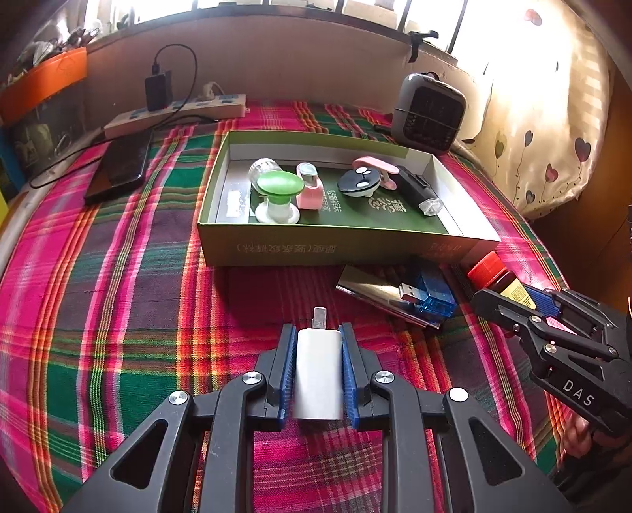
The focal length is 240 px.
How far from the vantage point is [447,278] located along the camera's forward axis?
180 millimetres

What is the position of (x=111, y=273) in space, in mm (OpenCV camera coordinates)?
(-146, 4, 129)

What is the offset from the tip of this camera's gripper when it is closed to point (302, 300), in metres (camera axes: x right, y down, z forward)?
(-0.008, -0.015, 0.016)

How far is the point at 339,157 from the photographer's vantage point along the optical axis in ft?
0.803

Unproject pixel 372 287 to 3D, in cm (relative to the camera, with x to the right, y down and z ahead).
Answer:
(3.6, 1.2, 15.1)

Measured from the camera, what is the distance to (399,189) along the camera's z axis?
0.235m

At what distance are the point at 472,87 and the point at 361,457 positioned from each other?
736mm

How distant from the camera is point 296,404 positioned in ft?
0.280

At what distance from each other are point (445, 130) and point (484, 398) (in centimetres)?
38.2

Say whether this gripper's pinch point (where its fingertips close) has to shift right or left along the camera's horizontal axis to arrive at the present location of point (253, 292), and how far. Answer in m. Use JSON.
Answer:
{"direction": "left", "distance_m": 0.038}

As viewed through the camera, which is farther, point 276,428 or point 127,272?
point 127,272

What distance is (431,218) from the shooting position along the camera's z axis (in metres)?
0.224

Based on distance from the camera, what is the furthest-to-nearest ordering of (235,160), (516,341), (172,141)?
(172,141) > (235,160) > (516,341)

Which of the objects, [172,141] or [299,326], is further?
[172,141]

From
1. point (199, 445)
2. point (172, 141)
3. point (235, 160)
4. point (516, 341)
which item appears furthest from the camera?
point (172, 141)

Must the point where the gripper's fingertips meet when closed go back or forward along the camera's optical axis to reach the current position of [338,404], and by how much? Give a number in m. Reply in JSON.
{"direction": "back", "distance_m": 0.045}

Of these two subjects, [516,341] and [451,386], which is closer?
[451,386]

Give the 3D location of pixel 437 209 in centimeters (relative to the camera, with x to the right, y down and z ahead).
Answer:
(12.5, -6.0, 22.2)

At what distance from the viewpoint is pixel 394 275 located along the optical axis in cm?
16.9

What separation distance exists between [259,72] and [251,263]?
430 mm

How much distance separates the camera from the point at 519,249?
0.782 ft

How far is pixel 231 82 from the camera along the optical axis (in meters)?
0.349

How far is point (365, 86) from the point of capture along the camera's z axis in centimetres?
40.5

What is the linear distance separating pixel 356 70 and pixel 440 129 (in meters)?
0.226

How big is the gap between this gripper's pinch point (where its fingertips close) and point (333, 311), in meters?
0.021

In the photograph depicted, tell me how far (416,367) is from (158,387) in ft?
0.486

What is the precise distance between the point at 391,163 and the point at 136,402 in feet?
1.050
